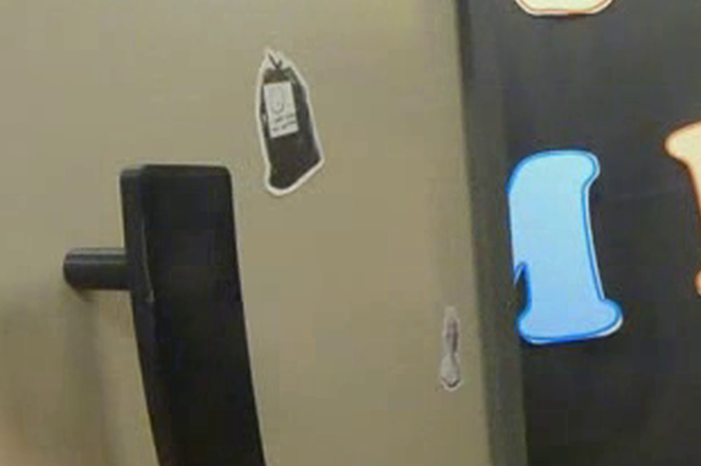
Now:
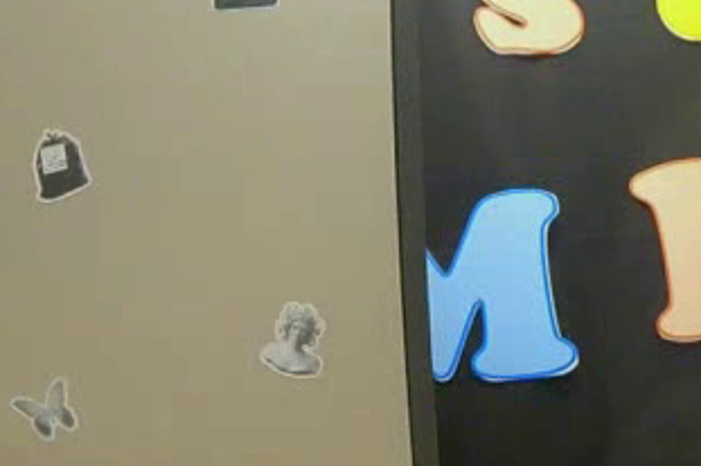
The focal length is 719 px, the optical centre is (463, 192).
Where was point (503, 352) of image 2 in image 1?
[548, 313]
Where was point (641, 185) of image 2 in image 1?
[677, 144]
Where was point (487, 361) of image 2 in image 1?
[532, 323]
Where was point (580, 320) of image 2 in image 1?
[623, 280]
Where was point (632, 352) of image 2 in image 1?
[673, 311]
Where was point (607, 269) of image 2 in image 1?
[647, 228]
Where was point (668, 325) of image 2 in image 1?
out of view
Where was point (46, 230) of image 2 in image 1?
moved
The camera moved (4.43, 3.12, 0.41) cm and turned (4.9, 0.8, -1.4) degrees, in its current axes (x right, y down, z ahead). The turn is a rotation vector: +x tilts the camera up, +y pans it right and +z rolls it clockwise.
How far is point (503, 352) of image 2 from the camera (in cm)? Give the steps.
In image 1: (548, 313)
Lens distortion: too large to triangulate
Depth ≈ 95.0 cm
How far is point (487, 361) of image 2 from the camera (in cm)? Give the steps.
In image 1: (532, 323)
Lens distortion: too large to triangulate
Depth ≈ 94.5 cm
